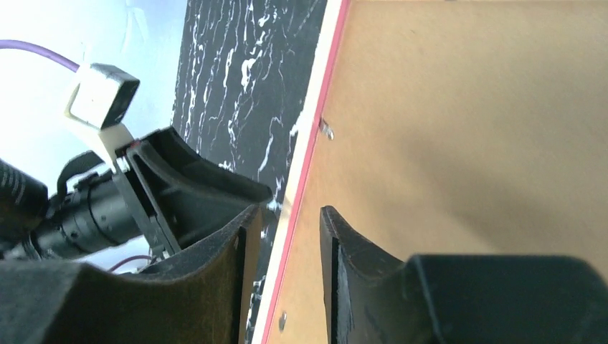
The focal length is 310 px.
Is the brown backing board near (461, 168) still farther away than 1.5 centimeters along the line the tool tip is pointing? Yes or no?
Yes.
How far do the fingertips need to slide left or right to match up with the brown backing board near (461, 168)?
Right by 3.9 inches.
